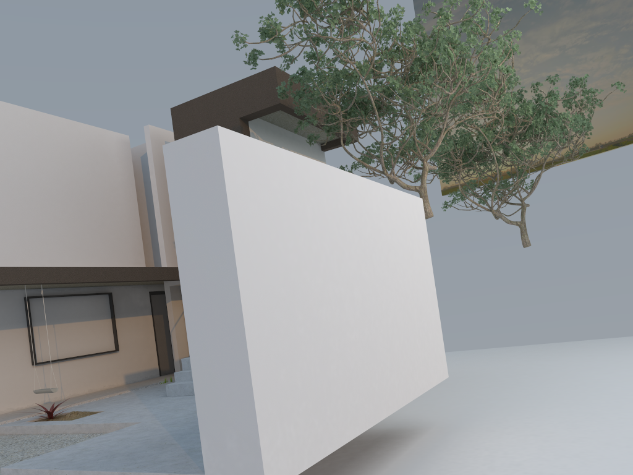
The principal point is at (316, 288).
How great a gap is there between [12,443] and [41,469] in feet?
8.54

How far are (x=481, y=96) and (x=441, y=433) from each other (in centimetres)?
797

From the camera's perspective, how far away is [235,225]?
3.52 metres

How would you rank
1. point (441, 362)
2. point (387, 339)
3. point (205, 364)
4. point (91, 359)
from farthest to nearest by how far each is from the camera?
point (91, 359), point (441, 362), point (387, 339), point (205, 364)

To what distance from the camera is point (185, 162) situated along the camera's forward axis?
3.64m

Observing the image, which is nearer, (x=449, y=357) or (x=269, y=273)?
(x=269, y=273)

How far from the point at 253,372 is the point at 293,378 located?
467 millimetres

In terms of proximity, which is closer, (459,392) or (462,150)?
(459,392)

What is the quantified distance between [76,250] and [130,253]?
1431 millimetres

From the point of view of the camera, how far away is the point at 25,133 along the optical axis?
10731 mm

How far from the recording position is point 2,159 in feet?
33.6

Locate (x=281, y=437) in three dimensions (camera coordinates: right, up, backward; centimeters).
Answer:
(-23, -99, -363)

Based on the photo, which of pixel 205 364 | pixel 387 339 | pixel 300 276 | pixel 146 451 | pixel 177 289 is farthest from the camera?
pixel 177 289

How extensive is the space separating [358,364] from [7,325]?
7827 mm

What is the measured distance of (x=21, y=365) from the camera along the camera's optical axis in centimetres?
1001

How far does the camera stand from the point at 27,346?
10.2m

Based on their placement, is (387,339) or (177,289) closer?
(387,339)

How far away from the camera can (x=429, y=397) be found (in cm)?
931

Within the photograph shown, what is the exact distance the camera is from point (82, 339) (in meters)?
11.2

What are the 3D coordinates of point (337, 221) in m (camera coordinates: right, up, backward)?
(0.18, 0.60, -4.84)

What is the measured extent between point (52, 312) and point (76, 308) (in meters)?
0.54

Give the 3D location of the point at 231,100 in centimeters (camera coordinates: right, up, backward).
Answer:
(-172, 381, -1102)

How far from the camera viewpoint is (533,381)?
9451 millimetres
